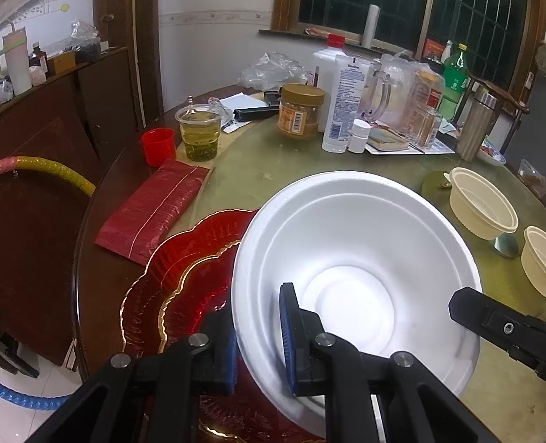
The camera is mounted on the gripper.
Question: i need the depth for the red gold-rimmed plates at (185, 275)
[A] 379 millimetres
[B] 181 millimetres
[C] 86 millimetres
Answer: [B] 181 millimetres

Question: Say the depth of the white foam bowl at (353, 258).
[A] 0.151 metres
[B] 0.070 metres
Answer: [A] 0.151 metres

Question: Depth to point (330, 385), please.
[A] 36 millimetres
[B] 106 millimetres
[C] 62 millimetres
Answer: [C] 62 millimetres

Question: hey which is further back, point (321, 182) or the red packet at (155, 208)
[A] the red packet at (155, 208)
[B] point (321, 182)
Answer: [A] the red packet at (155, 208)

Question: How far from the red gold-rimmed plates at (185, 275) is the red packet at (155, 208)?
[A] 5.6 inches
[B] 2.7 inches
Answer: [A] 5.6 inches

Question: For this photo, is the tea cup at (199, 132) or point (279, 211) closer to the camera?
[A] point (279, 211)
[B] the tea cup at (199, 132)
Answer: [A] point (279, 211)

